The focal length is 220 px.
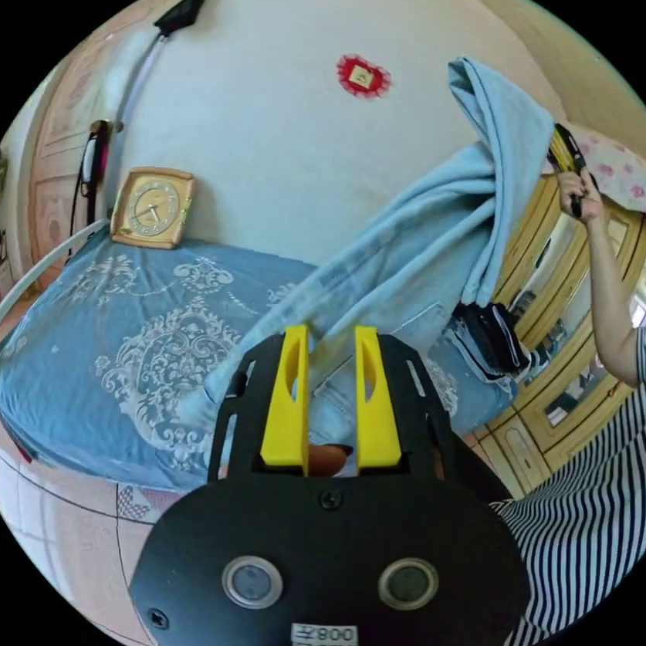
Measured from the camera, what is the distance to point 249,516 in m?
0.039

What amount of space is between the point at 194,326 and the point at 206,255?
1.499 ft

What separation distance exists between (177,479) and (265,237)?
1036 mm

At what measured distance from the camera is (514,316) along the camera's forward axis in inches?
44.06

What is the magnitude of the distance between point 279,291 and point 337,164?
678 mm

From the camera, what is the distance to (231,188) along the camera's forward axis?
84.1cm

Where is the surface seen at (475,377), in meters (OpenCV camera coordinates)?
(0.773, 0.266, 0.916)

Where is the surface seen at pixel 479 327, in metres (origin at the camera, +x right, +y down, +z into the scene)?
(0.838, 0.015, 0.980)

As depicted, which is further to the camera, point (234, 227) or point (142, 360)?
point (234, 227)

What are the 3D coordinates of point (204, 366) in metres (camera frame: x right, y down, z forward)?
(-0.271, 0.095, 0.446)

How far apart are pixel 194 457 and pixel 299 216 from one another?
3.441ft

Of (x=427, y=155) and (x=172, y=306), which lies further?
(x=427, y=155)

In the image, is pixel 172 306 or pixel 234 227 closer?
pixel 172 306

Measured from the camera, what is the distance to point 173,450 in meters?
0.289

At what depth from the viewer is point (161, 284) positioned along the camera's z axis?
0.605m

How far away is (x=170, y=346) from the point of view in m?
0.450

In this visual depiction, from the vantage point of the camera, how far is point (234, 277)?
791 millimetres

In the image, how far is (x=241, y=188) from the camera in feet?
2.798

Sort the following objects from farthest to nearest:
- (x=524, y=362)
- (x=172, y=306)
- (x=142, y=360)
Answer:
(x=524, y=362)
(x=172, y=306)
(x=142, y=360)

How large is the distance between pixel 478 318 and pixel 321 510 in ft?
4.179

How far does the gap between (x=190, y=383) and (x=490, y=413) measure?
123.6cm

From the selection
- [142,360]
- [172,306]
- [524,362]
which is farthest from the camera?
[524,362]

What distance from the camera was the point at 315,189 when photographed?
3.092 ft
